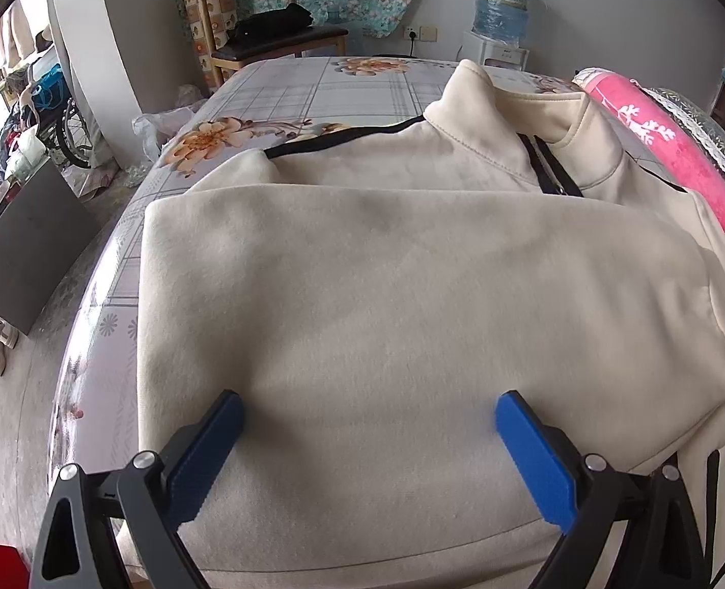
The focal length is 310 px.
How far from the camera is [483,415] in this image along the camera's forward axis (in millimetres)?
101

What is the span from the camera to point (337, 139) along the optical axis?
0.20 metres

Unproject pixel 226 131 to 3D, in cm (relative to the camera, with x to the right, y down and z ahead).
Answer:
(-12.3, -15.0, 23.8)

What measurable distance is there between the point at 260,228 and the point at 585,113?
27.3 cm

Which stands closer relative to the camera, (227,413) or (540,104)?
(227,413)

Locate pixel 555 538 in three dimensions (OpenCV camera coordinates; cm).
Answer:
(7.3, 9.0, 7.3)

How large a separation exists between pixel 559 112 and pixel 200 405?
335mm

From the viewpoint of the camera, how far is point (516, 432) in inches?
3.39

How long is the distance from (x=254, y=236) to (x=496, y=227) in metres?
0.12

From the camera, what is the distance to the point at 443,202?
0.516ft

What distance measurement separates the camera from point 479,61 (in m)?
1.13

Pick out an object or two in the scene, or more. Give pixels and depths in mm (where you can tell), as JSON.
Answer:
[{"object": "cream sweatshirt", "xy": [416, 294], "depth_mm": 129}, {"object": "floral bedsheet", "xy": [284, 105], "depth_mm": 265}, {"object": "water dispenser", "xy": [500, 14]}, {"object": "wooden chair", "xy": [267, 49], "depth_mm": 709}]

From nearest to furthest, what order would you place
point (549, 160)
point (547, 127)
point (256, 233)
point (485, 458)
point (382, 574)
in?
point (382, 574)
point (485, 458)
point (256, 233)
point (549, 160)
point (547, 127)

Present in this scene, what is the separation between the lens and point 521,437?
0.08 meters

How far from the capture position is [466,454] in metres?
0.09

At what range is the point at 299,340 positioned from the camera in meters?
0.12

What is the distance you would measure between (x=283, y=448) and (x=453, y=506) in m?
0.06

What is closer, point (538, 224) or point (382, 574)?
point (382, 574)
